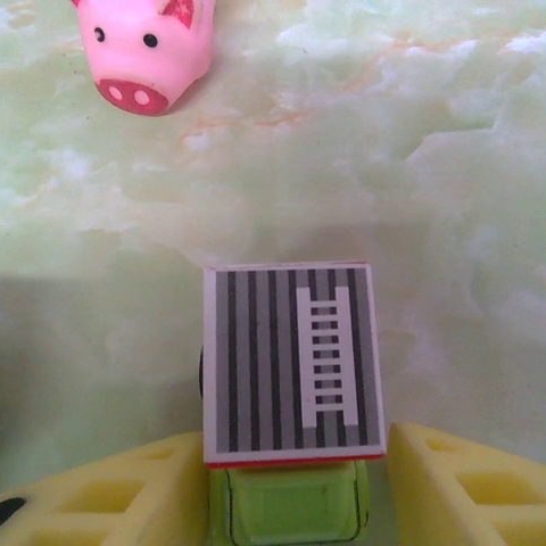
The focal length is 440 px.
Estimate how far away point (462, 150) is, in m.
0.117
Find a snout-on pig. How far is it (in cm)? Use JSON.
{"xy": [148, 48], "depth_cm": 9.9}
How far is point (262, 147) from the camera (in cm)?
11.6
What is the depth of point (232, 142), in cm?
11.6
